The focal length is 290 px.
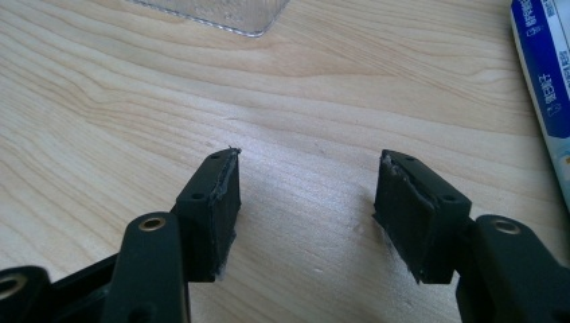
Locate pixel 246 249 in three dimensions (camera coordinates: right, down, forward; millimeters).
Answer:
(-13, 31, 103)

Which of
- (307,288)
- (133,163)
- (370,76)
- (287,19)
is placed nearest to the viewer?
(307,288)

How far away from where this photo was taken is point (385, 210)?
0.10 meters

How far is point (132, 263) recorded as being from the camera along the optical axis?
5.5 centimetres

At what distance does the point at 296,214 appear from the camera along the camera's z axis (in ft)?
0.36

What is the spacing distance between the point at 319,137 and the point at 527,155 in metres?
0.09

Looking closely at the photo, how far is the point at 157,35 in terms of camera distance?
157 millimetres

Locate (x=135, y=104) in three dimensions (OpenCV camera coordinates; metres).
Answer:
(-0.069, -0.027, 0.134)

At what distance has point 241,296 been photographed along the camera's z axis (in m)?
0.10

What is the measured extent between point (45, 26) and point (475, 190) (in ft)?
0.76

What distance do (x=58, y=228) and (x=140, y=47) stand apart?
3.79 inches

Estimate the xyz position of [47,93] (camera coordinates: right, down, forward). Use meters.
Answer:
(-0.113, -0.033, 0.139)

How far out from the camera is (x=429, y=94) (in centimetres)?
13.4

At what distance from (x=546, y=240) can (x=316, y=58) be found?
118 mm

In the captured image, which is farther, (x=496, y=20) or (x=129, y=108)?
(x=496, y=20)

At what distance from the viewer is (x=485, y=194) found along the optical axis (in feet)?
0.36

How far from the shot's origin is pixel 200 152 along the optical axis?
0.12 m

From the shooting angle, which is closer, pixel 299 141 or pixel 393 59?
pixel 299 141

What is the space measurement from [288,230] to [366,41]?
0.352 ft

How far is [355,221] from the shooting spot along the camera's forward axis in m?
0.11

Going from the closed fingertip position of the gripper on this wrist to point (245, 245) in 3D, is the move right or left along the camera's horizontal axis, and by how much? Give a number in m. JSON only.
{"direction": "left", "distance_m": 0.023}

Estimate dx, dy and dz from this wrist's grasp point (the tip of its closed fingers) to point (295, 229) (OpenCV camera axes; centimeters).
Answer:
(-0.5, 1.6, -0.7)

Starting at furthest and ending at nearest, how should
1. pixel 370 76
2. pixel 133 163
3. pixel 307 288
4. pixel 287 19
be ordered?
pixel 287 19, pixel 370 76, pixel 133 163, pixel 307 288

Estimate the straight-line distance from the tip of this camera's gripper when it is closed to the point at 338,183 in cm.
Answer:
1.2

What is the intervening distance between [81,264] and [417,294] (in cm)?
11.5

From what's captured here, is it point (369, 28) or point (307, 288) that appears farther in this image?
point (369, 28)

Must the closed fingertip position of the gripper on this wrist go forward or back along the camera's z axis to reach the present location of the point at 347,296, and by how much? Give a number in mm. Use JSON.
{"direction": "back", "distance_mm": 17}
